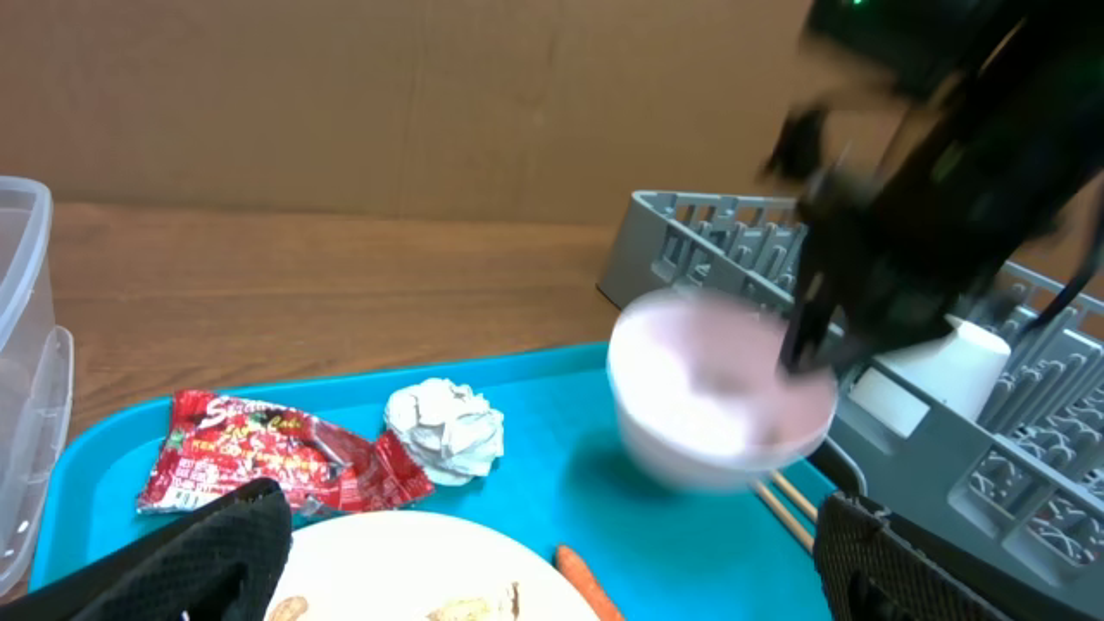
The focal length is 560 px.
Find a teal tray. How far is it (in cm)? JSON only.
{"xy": [692, 554], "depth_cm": 31.4}
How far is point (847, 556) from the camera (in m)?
0.09
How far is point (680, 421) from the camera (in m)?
0.33
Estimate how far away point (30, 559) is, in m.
0.23
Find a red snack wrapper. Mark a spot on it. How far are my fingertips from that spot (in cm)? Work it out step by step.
Where the fingertips would meet: pixel (548, 510), depth ≈ 9.5 cm
Red snack wrapper: pixel (238, 440), depth ≈ 27.9 cm
Forward = object depth - fingertip depth = 27.9 - 9.5 = 18.4 cm
Right of the fingertips ≈ -15.7 cm
Down from the fingertips ≈ 3.1 cm
Distance = √(forward² + right² + down²) = √(18.4² + (-15.7)² + 3.1²) = 24.4 cm
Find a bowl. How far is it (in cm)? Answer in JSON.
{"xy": [721, 420], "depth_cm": 33.4}
